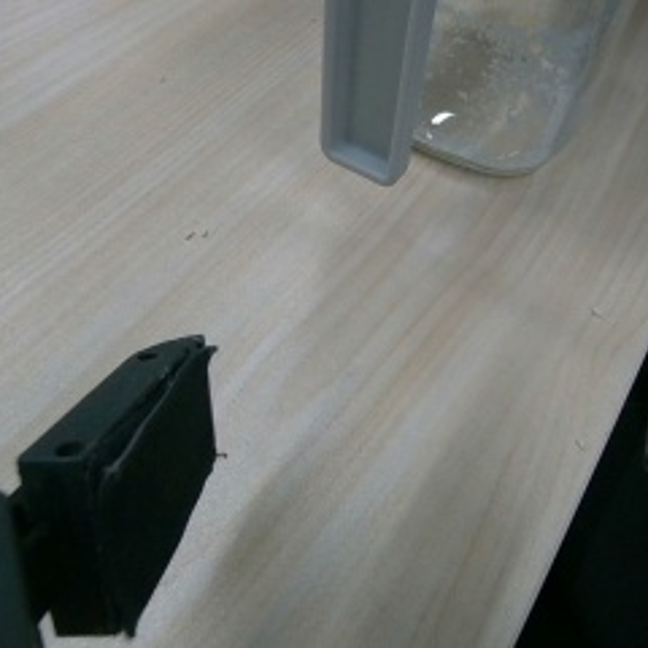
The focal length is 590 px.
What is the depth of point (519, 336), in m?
0.150
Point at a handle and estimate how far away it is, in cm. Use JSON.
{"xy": [376, 39], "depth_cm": 12.0}
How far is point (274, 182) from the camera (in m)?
0.171
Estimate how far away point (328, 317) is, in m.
0.148
